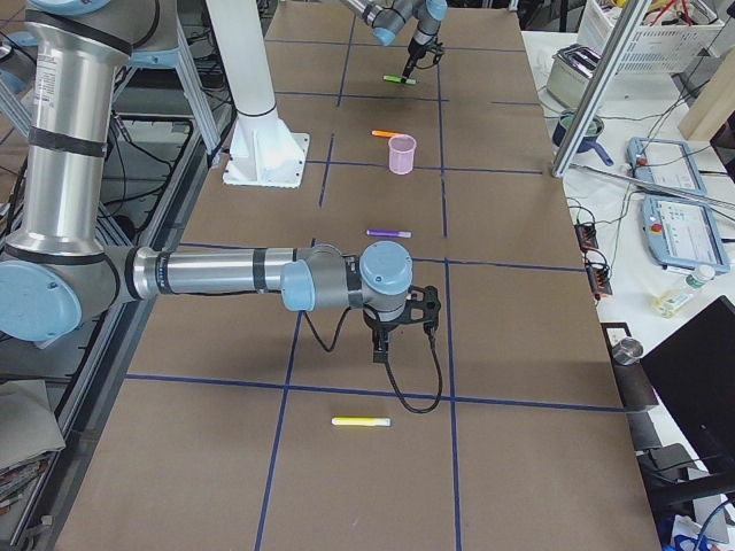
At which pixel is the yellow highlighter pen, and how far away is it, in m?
(370, 421), 0.972 m
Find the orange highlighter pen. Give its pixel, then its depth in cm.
(374, 132), 157.4 cm
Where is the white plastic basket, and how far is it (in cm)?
(652, 47), 187.8 cm
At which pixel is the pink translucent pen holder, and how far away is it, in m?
(401, 152), 1.391 m
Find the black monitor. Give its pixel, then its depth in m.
(691, 367), 0.855 m
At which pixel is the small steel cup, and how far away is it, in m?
(627, 351), 1.092 m
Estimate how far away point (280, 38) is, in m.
1.975
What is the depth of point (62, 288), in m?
0.561
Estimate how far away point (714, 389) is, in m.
0.808
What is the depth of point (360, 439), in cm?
95.7
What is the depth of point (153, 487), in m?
0.901
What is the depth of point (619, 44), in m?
1.067
